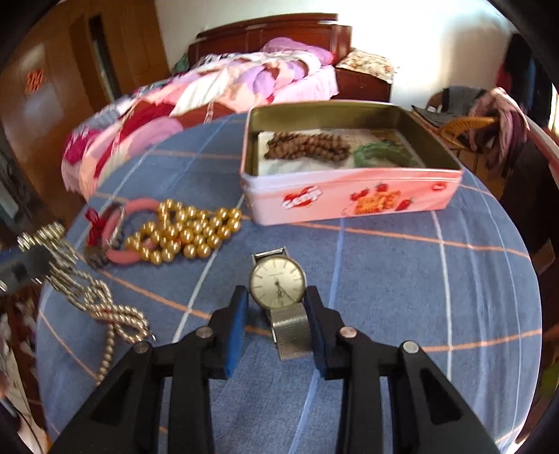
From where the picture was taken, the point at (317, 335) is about 87 mm away.
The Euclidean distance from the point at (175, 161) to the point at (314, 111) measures 194 mm.
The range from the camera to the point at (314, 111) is 236 mm.
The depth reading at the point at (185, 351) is 67 mm.
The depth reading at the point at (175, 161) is 253 mm.
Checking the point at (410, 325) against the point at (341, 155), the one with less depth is the point at (410, 325).
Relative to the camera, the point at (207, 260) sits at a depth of 163 mm.
